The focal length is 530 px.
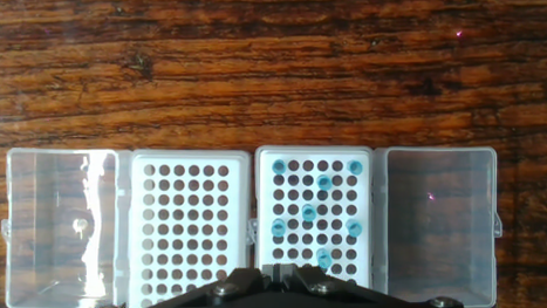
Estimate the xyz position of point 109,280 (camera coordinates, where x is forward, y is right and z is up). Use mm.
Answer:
(436, -132, -101)

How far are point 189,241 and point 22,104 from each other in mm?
183

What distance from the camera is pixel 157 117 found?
0.433 m

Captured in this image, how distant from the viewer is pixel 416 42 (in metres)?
0.425

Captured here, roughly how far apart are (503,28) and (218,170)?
25.7cm

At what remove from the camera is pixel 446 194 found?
1.409 feet

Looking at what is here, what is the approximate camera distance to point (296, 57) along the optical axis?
428mm

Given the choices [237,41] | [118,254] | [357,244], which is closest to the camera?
[357,244]

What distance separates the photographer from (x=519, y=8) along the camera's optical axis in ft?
1.388

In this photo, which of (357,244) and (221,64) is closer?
(357,244)

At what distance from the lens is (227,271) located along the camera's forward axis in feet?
1.245

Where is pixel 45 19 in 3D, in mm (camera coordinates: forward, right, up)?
(430, -185, 109)

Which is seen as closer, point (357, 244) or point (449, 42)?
point (357, 244)

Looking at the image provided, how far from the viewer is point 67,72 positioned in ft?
1.417

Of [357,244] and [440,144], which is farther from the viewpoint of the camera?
[440,144]

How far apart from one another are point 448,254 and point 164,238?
0.226m

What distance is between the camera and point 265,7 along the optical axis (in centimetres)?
42.7

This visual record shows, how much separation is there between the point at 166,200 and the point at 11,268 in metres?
0.149

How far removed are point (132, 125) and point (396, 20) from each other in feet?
0.759

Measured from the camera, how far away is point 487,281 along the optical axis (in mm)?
428

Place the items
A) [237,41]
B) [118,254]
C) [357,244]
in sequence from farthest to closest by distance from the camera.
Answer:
[237,41] > [118,254] > [357,244]

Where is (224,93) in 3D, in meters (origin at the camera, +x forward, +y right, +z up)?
(0.431, -0.040, 0.050)

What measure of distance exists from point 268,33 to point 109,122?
0.487 feet
